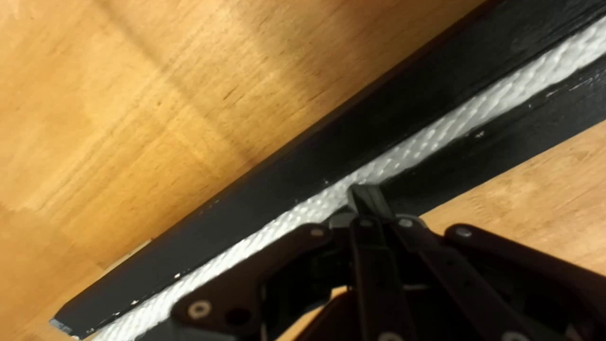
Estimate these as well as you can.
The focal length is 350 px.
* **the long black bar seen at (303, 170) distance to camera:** 17.3 centimetres
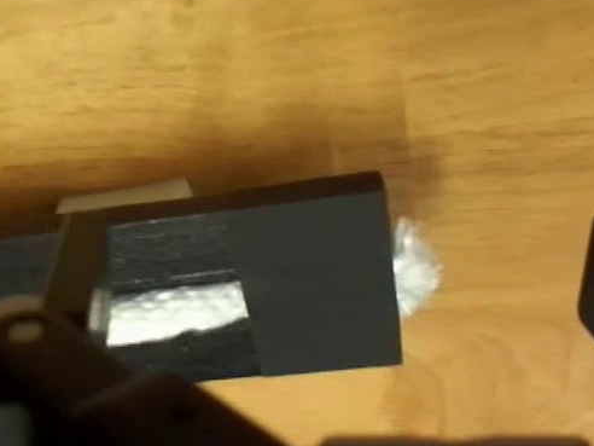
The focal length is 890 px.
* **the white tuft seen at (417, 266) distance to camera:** 28.8 centimetres
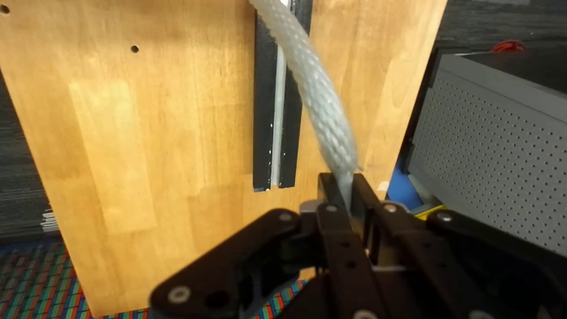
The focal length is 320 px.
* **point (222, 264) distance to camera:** 9.4 centimetres
